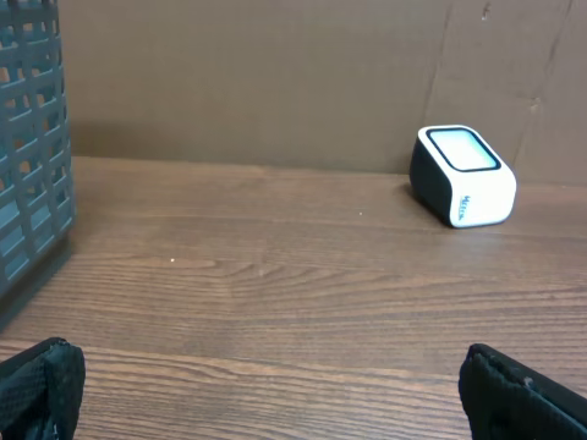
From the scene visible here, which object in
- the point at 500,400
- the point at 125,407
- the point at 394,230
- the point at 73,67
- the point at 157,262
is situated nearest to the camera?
the point at 500,400

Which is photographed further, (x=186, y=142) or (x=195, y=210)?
(x=186, y=142)

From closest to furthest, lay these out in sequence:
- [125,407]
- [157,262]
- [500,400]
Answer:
[500,400], [125,407], [157,262]

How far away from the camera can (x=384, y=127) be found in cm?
60.2

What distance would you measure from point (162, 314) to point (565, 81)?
59.3 centimetres

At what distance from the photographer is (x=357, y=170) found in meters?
0.634

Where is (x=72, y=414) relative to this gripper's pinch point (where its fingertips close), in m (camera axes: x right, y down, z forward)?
(-0.047, 0.014, -0.002)

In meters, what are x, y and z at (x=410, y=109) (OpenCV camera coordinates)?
(0.168, -0.160, 0.585)

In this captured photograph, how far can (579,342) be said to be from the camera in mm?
339

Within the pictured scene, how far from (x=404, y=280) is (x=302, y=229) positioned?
13.0cm

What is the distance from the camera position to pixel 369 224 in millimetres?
485

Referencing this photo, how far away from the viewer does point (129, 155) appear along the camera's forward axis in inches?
25.69

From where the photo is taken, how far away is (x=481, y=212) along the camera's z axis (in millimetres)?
485

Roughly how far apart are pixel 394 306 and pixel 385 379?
82mm

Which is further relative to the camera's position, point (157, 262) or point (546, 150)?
point (546, 150)

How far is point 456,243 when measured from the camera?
0.458 metres

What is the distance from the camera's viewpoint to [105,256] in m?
0.398

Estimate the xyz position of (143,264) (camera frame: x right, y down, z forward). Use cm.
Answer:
(-15.1, 4.5, 39.0)

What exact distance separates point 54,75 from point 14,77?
0.040 metres

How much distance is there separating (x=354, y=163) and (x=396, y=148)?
0.221ft

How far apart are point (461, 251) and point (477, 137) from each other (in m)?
0.172

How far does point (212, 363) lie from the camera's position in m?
0.293

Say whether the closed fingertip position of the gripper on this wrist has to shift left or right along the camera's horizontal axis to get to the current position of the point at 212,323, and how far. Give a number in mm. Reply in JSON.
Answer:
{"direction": "left", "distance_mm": 61}

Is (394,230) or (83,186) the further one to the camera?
(83,186)

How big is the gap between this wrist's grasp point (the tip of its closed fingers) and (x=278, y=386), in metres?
0.204

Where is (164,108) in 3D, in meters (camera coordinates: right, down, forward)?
(-0.201, -0.174, 0.607)

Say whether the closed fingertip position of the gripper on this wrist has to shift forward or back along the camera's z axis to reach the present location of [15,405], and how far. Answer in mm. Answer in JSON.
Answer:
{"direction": "back", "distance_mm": 24}
